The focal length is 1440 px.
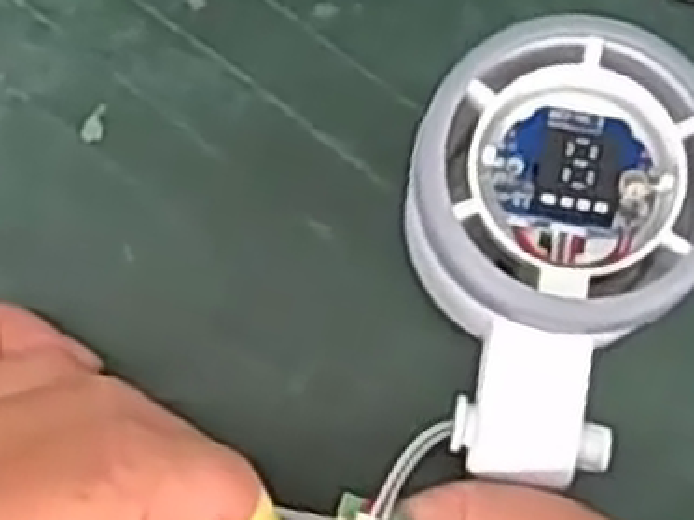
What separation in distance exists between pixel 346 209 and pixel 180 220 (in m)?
0.04

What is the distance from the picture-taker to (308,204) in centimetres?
31.5

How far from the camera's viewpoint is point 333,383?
31.0 cm

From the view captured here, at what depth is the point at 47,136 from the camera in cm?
31.7

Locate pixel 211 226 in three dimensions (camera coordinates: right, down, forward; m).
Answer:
(-0.030, -0.007, 0.314)

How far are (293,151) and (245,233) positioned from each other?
0.02 metres

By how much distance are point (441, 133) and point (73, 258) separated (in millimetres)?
93

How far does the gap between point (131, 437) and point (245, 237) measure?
8.2 cm

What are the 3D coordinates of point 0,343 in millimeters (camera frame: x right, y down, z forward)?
(-70, 17, 291)

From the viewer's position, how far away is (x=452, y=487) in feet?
0.89

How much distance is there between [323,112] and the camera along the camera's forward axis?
318 mm

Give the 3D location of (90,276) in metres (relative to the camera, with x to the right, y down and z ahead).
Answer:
(-0.056, 0.004, 0.312)

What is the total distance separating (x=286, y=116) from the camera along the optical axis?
318 millimetres

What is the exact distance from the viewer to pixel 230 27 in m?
0.32

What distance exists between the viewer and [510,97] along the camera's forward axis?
0.27 metres

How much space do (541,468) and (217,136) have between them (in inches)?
4.05

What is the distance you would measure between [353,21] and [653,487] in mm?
121

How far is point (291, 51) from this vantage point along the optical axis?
32.0 centimetres
